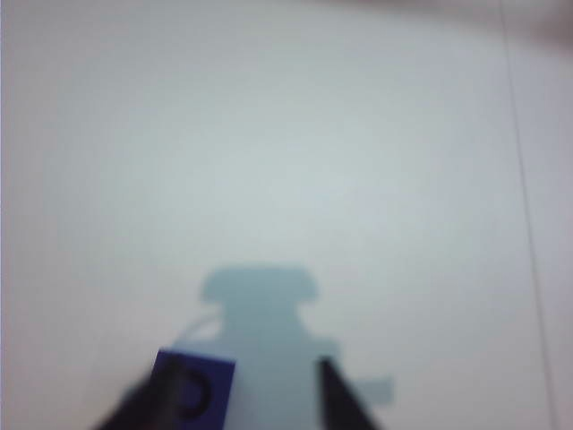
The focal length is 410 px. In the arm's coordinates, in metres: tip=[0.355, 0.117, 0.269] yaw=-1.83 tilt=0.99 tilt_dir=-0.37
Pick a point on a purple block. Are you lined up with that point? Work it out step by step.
Purple block: pixel (206, 393)
Spot straight below the gripper: (233, 388)
Offset right in the image: about -0.017 m
Offset up in the image: about -0.003 m
Image right, in the arm's axes = (cos(yaw), sin(yaw)) = (cos(-1.83), sin(-1.83)) = (-0.256, -0.967)
Image up, in the arm's axes = (-sin(yaw), cos(yaw)) = (0.967, -0.256)
Move = offset right * image right + offset up * image up = -0.017 * (-0.256, -0.967) + (-0.003) * (0.967, -0.256) = (0.001, 0.017) m
New position = tip + move = (0.355, 0.117) + (0.001, 0.017) = (0.356, 0.134) m
Length of the move = sqrt(0.001^2 + 0.017^2) = 0.017 m
Lined up (within 0.02 m)? 0.017 < 0.02, so yes
